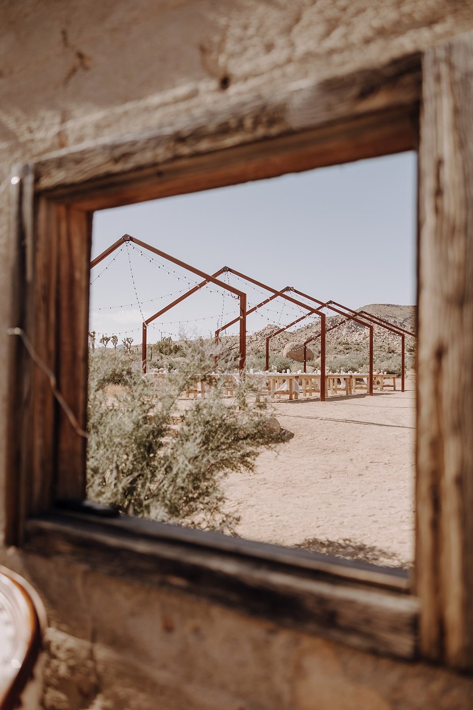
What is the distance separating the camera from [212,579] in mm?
1214

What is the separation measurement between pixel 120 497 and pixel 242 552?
7.83ft

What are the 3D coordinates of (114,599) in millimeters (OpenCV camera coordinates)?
(-374, 748, 1401)

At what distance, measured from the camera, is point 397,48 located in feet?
3.76

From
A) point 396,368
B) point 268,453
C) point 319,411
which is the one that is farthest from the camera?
point 396,368

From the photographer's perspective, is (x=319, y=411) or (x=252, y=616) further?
(x=319, y=411)

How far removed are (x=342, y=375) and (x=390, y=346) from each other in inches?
1165

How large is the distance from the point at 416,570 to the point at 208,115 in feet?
4.29

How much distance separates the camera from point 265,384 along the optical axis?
179 inches

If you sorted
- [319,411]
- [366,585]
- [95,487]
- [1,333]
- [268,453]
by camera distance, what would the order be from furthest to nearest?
[319,411] > [268,453] > [95,487] > [1,333] > [366,585]

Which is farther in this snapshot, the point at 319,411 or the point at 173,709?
the point at 319,411

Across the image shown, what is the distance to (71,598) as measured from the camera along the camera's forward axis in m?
1.48

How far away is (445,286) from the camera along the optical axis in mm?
993

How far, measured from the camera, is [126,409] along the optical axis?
400cm

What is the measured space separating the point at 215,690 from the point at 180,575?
31 cm

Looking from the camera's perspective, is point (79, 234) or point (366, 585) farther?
point (79, 234)

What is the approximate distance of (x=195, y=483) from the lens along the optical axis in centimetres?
373

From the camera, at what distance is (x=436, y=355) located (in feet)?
3.29

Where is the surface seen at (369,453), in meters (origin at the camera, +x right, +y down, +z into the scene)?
(2.12, 1.57, 7.30)

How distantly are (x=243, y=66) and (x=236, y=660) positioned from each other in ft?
5.47

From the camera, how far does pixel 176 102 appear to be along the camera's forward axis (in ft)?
4.73

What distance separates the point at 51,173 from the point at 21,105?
0.47 meters

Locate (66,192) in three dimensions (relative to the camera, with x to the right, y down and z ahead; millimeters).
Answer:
(-584, -559, 1571)
